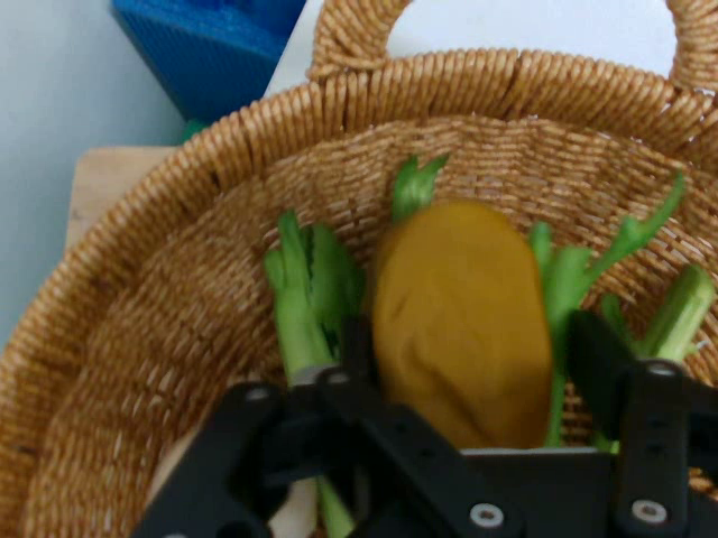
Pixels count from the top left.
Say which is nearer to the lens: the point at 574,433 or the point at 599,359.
The point at 599,359 is the nearer one.
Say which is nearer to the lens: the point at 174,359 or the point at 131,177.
The point at 174,359 is the nearer one.
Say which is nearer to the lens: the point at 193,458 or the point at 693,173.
The point at 193,458 is the nearer one.
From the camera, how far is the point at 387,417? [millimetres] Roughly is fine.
The camera is 121 millimetres from the point at 387,417.
